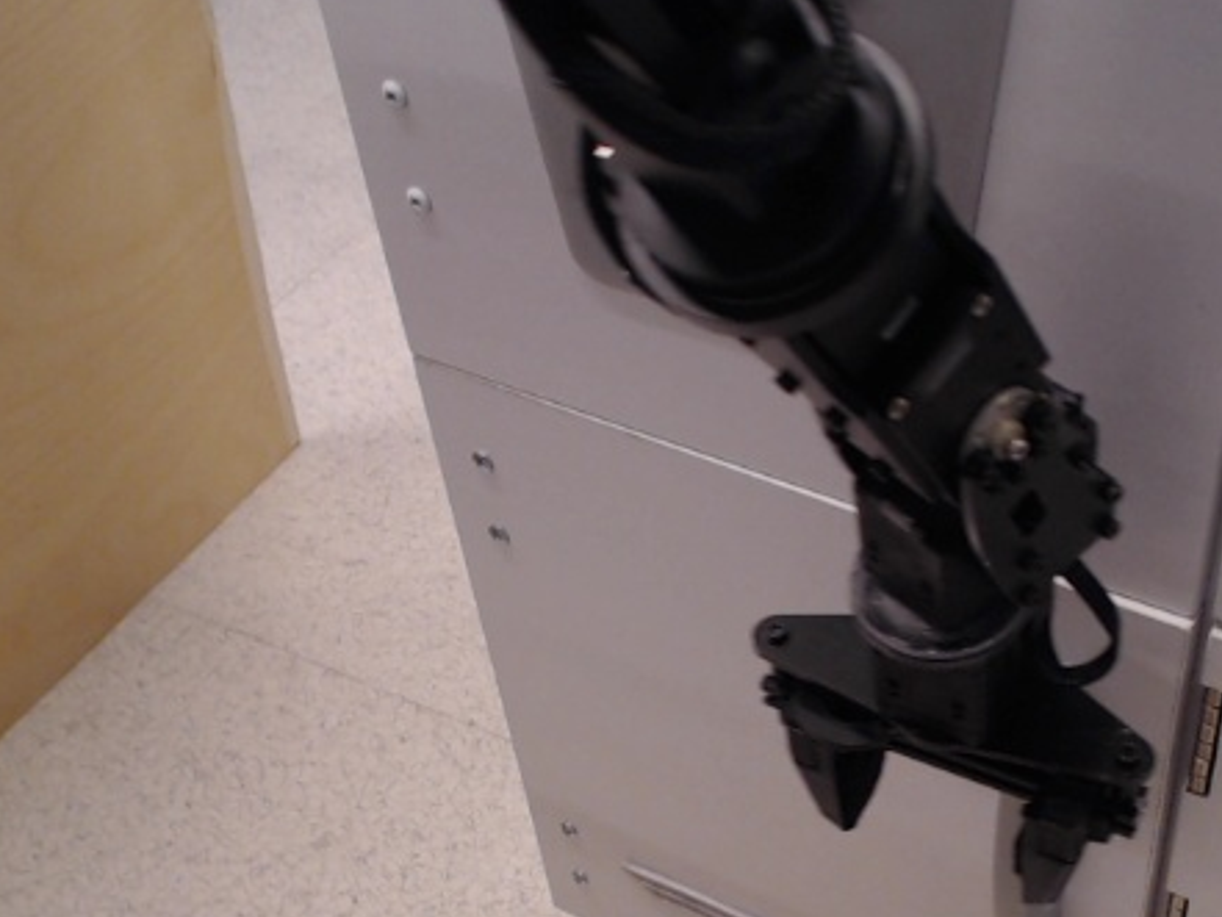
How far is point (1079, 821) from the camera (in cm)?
40.1
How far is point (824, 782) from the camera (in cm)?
44.1
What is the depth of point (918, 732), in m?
0.400
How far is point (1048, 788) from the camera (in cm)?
40.5
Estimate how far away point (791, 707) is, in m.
0.425
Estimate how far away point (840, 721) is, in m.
0.425
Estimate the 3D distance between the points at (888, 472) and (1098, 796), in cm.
13.4
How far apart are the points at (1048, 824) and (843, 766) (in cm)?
6.2
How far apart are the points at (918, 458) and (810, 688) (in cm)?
13.5
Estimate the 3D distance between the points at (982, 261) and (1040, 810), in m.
0.165
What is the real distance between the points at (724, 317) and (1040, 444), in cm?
9.1
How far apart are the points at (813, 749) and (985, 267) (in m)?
0.177
